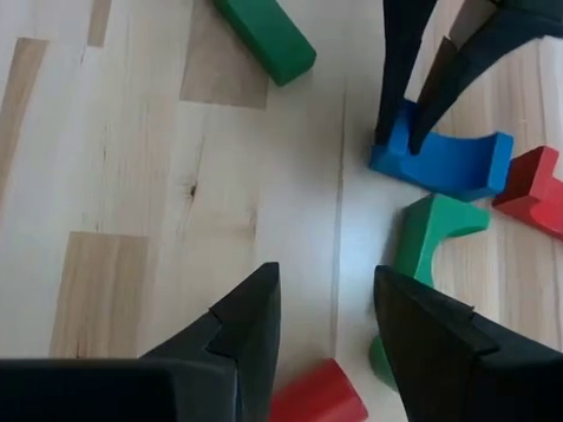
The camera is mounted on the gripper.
Q1. In 'from the camera, the green block at pixel 276,41 is on the ___ of the blue block at pixel 457,166', which option is incorrect, left or right?
A1. right

Q2. After a quarter turn to the left, which edge would the blue block at pixel 457,166 be closer to, the bottom or top?
A2. top

